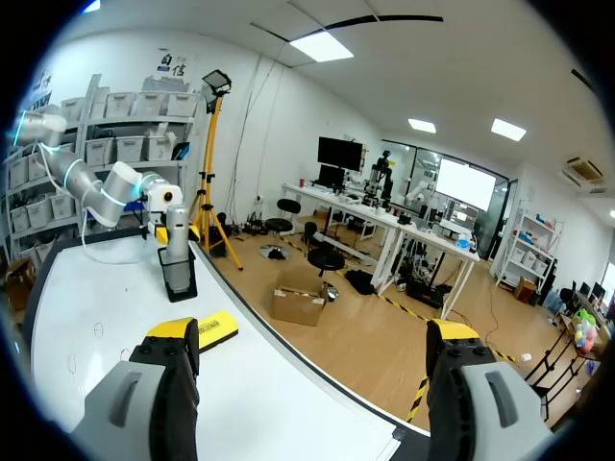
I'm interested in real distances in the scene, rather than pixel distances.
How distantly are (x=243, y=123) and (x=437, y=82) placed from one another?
2.798m

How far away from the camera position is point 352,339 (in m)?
1.307

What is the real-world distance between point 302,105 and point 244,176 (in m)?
1.586

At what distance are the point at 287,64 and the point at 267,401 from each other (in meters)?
3.639

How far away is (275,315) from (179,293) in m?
1.098

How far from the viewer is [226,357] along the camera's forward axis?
271 millimetres

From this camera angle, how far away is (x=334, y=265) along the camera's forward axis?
155.6 cm

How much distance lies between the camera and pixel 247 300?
1.507 meters

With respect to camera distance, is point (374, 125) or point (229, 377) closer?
point (229, 377)

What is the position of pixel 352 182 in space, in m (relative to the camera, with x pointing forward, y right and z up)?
(3.555, 0.716, 0.949)

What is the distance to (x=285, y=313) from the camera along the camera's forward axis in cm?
134.5

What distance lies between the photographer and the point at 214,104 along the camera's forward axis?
4.855 ft

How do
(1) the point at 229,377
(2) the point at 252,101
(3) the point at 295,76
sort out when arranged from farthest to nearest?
(3) the point at 295,76
(2) the point at 252,101
(1) the point at 229,377

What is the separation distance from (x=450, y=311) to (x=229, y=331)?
2308 mm

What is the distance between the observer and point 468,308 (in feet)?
5.934

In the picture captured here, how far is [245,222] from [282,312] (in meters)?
1.933

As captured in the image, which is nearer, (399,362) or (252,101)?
(399,362)

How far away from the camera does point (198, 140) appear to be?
1.944 meters

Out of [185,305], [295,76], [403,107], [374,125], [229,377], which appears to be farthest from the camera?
[374,125]

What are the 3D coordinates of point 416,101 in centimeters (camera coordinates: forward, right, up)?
(264.9, 182.9, 236.0)

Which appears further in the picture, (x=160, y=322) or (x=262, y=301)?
(x=262, y=301)

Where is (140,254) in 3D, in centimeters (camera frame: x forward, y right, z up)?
(44.8, -52.2, -6.0)

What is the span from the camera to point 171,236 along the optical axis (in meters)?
0.320
